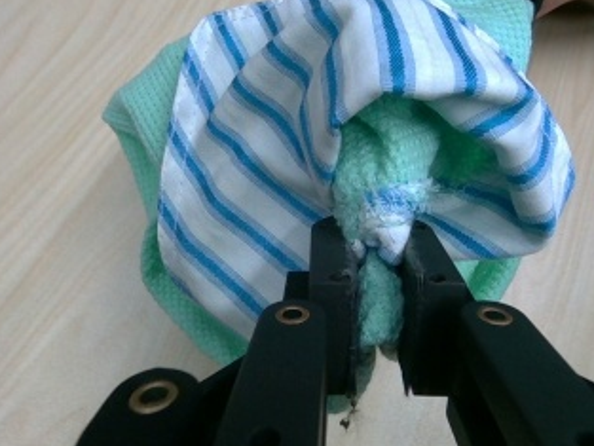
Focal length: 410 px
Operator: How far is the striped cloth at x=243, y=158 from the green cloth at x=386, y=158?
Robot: 3.4 centimetres
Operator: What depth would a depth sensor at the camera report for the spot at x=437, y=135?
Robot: 9.0 centimetres
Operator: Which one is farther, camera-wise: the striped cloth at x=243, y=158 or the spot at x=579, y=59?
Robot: the spot at x=579, y=59
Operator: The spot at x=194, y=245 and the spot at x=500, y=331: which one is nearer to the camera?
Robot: the spot at x=500, y=331
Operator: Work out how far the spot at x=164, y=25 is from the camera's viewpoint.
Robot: 24.7 centimetres
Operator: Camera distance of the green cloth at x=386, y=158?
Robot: 8.8 centimetres
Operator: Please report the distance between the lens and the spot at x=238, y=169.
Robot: 10.1 centimetres
